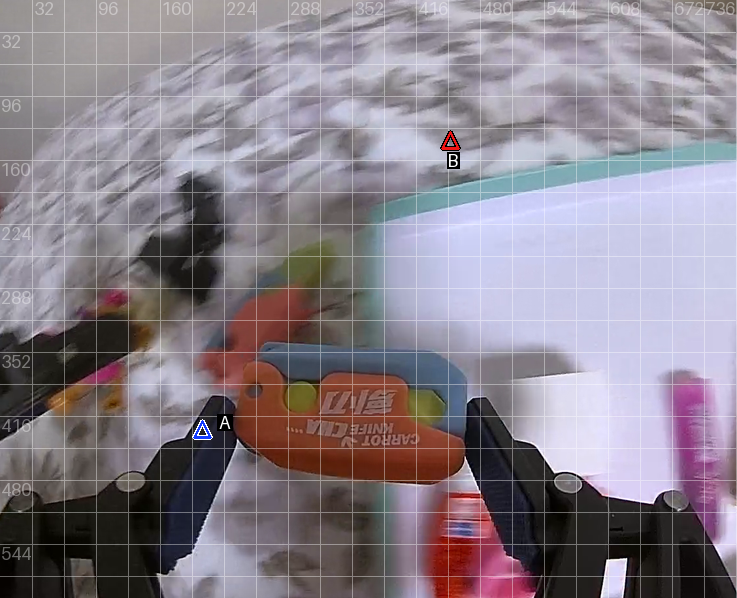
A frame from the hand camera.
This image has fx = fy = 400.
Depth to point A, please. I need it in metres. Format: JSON {"answer_m": 0.092}
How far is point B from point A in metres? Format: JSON {"answer_m": 0.223}
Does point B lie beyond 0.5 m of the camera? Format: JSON {"answer": false}
